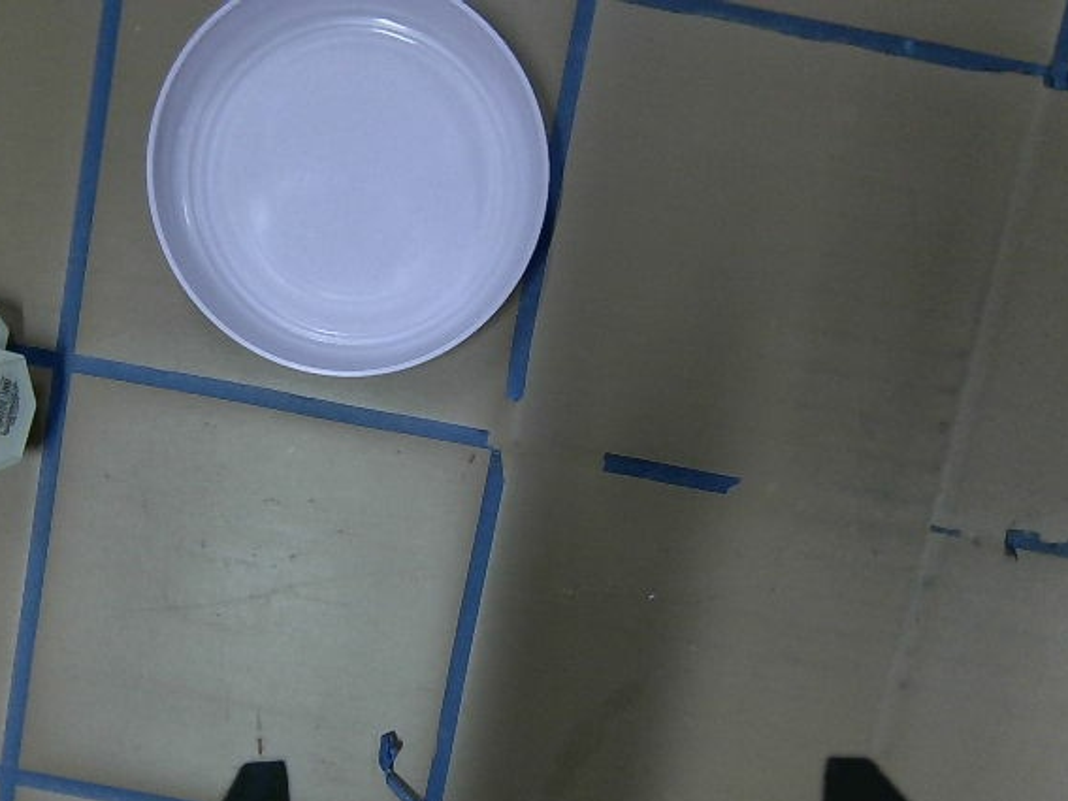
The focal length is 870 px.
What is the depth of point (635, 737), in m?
0.491
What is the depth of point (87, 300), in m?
0.467
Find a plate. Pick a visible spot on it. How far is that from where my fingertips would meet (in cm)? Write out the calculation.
Where the fingertips would meet: at (560, 768), depth ≈ 16.0 cm
Plate: at (347, 161), depth ≈ 45.2 cm
Forward = object depth - fingertip depth = 45.2 - 16.0 = 29.2 cm
Right of the fingertips ≈ -8.9 cm
Down from the fingertips ≈ -20.9 cm
Distance = √(forward² + right² + down²) = √(29.2² + (-8.9)² + (-20.9)²) = 37.0 cm
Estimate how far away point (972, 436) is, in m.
0.470
